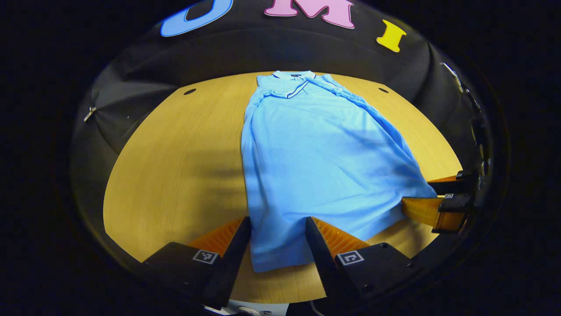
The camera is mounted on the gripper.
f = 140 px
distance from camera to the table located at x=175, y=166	0.181 meters
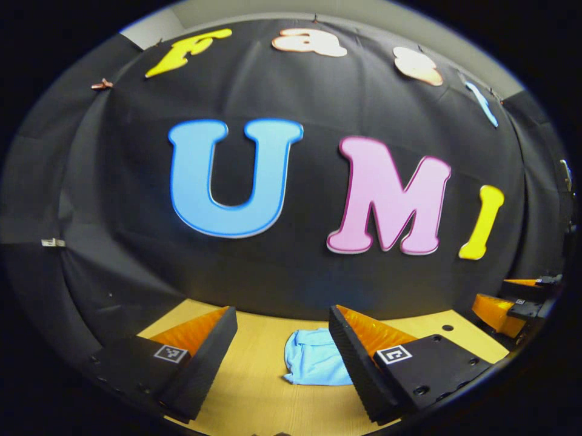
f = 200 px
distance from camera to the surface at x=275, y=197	0.424 meters
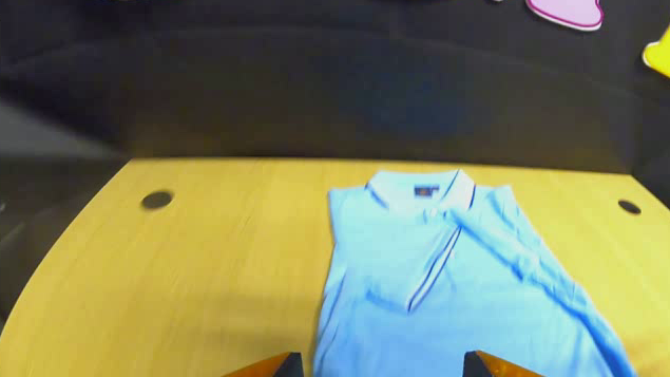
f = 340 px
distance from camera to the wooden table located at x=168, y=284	0.330 meters
